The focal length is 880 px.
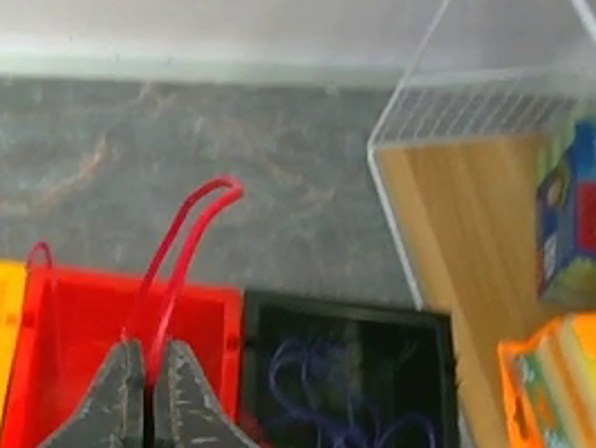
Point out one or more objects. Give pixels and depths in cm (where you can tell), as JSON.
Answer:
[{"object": "red bin", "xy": [72, 341], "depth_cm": 52.6}, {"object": "thin red cable", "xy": [191, 225]}]

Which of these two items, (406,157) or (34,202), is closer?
(34,202)

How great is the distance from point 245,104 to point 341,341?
217mm

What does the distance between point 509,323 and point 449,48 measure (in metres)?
0.231

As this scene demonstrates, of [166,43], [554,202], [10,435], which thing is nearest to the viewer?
[10,435]

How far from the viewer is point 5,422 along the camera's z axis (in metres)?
0.431

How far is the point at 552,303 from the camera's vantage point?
61.1 cm

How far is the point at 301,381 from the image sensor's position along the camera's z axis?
546 millimetres

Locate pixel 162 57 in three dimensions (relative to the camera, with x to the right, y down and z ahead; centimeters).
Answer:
(-10.5, -12.8, 66.9)

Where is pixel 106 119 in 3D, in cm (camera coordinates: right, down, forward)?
(-14.0, -7.6, 62.9)

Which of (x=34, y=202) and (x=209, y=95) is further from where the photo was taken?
(x=209, y=95)

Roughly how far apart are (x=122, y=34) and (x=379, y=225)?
23.7 centimetres

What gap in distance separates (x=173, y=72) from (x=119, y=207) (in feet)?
0.417

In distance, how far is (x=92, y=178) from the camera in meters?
0.602

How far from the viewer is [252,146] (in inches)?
25.38

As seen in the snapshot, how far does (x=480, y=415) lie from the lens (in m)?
0.562

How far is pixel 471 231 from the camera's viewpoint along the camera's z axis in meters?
0.631

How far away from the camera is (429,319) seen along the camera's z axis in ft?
1.677
